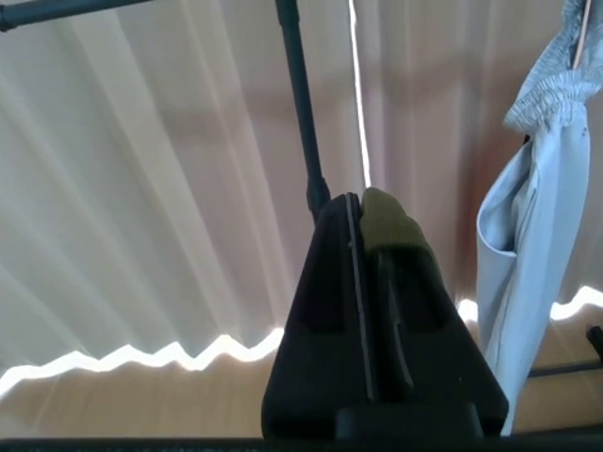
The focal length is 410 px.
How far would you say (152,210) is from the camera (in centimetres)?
92.4

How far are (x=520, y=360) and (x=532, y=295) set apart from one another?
123 mm

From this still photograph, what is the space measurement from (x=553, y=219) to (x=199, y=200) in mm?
695

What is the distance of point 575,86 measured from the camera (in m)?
0.389

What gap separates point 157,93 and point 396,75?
42.6 centimetres

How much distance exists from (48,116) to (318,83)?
497mm

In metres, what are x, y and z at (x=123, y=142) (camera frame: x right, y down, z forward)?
(-0.343, -0.162, 0.816)

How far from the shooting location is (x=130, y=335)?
1.233m

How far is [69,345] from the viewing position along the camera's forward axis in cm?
127.2

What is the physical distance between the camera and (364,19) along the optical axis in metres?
0.660

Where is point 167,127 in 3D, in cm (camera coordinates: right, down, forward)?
(-25.1, -18.6, 79.0)

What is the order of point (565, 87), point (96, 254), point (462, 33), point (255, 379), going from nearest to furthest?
point (565, 87)
point (462, 33)
point (96, 254)
point (255, 379)

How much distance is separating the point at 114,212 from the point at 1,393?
94.7cm

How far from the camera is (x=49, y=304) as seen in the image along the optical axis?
1.136m

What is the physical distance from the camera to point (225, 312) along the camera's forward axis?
1.161 metres

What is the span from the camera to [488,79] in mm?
725

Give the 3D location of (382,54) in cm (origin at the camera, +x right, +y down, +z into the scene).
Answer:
(13.9, -29.4, 69.5)

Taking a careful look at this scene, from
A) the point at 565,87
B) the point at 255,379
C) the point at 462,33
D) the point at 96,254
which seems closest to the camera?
the point at 565,87

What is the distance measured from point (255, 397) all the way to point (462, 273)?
70.4cm

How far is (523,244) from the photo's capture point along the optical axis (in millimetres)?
412

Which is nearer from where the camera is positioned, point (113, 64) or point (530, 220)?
point (530, 220)

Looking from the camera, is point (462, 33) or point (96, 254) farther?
point (96, 254)
